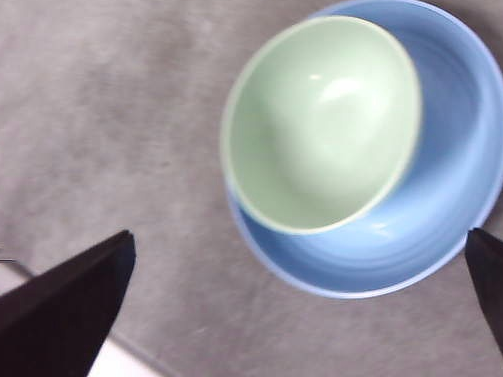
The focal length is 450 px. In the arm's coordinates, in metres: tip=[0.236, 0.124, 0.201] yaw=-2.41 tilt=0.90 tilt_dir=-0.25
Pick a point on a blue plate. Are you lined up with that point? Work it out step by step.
Blue plate: at (463, 147)
Going straight down, the gripper lands at: (474, 273)
Error right in the image ≈ 0.004 m
Error up in the image ≈ 0.075 m
Image right, in the arm's axes = (cos(yaw), sin(yaw)) = (cos(-2.41), sin(-2.41)) = (-0.744, -0.668)
Image up, in the arm's axes = (-sin(yaw), cos(yaw)) = (0.668, -0.744)
Move = error right · image right + error up · image up = 0.004 · (-0.744, -0.668) + 0.075 · (0.668, -0.744) = (0.047, -0.058) m
Goal = tip + move = (0.236, 0.124) + (0.047, -0.058) = (0.283, 0.066) m
Distance to move = √(0.047² + (-0.058)²) = 0.075 m
Lined up (within 0.02 m)? 0.075 ≥ 0.02, so no
